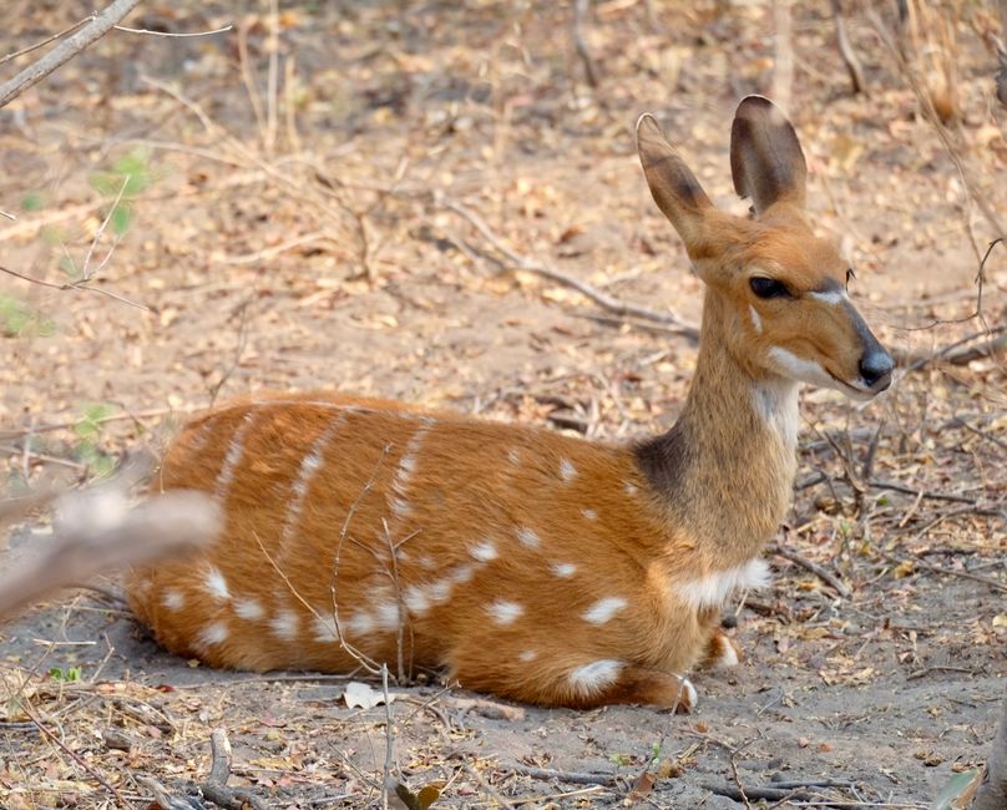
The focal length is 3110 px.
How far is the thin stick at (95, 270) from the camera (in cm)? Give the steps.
Opposite edges: (130, 175), (75, 283)
Real size ≈ 28.8 cm
Apparent size = sqrt((130 - 75)^2 + (283 - 175)^2) = 121 px
Distance = focal length * real size / apparent size = 3110 * 28.8 / 121 = 740.2 cm
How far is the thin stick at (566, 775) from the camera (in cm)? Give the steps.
Opposite edges: (503, 768), (617, 782)
Real size ≈ 30.0 cm
Apparent size = sqrt((617 - 503)^2 + (782 - 768)^2) = 115 px
Distance = focal length * real size / apparent size = 3110 * 30.0 / 115 = 811.3 cm
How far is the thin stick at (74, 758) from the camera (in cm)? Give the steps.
Opposite edges: (20, 703), (130, 809)
Real size ≈ 35.8 cm
Apparent size = sqrt((130 - 20)^2 + (809 - 703)^2) = 153 px
Distance = focal length * real size / apparent size = 3110 * 35.8 / 153 = 727.7 cm
